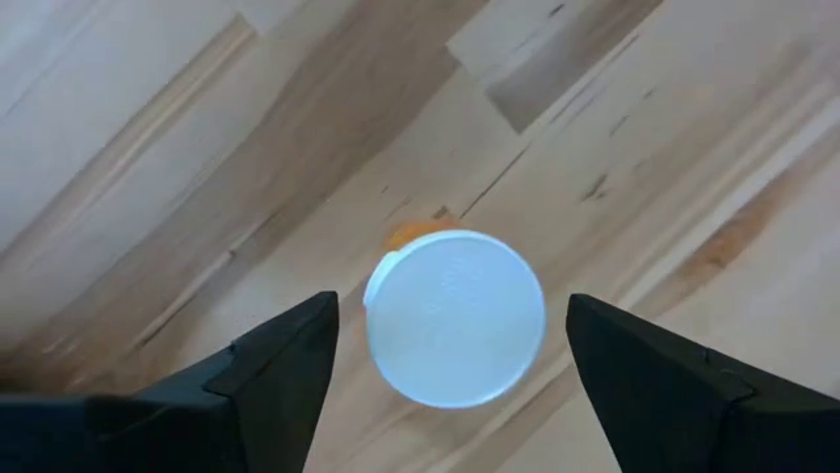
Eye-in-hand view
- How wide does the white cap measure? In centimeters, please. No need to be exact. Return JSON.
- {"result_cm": 5}
